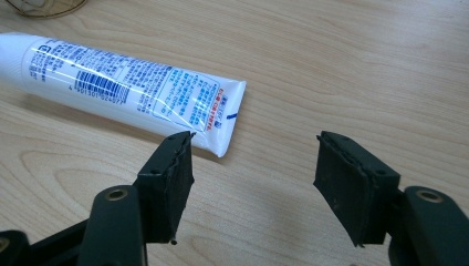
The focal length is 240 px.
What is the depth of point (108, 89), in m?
0.14
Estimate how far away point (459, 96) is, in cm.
18.0
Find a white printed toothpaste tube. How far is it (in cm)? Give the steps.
Pixel: (166, 99)
Opposite edges: (110, 117), (123, 55)
Size in the image = √((123 − 110)² + (117 − 55)²) = 63 px
True size ≈ 4.0 cm
Depth = focal length × true size ÷ size in the image = 240 × 4.0 ÷ 63 = 15.2 cm
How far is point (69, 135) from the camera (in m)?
0.15
